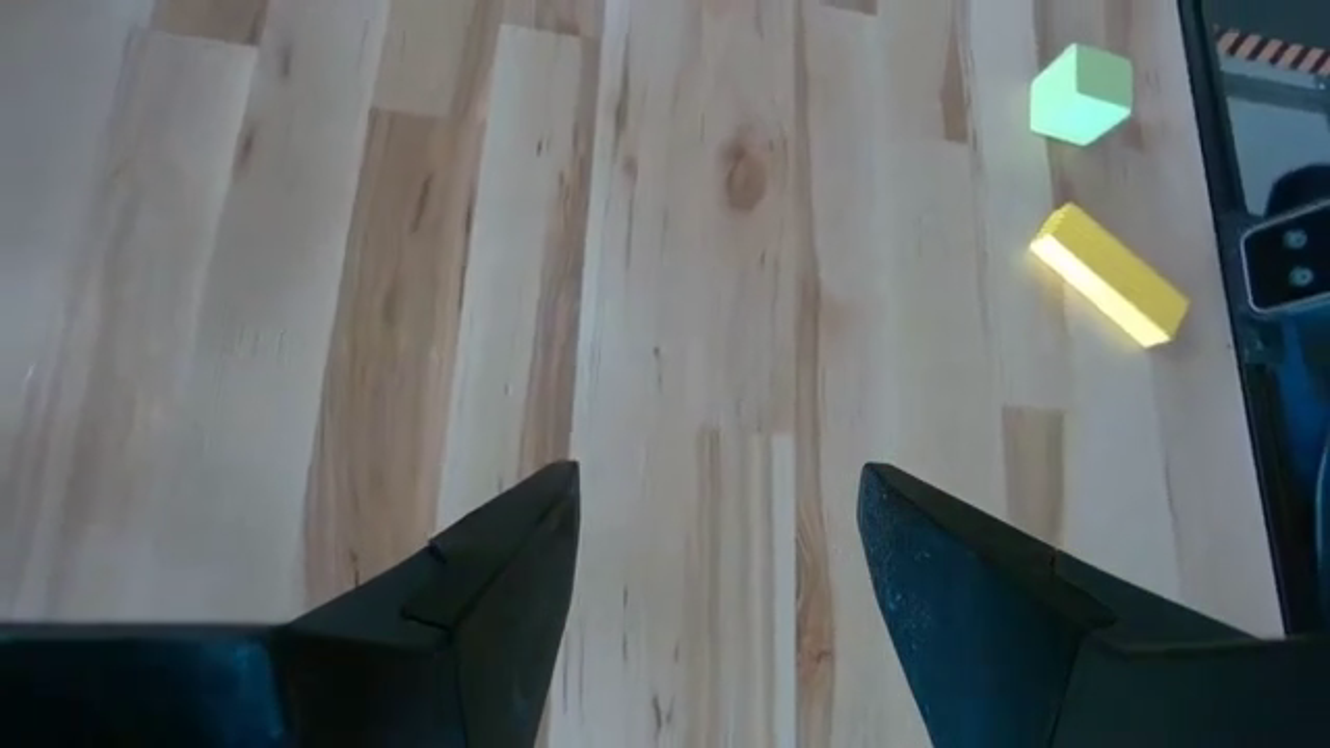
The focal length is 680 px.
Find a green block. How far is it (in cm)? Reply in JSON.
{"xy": [1083, 84], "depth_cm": 30.8}
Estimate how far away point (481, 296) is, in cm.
25.8
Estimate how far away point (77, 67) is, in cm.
24.6
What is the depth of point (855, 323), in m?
0.288
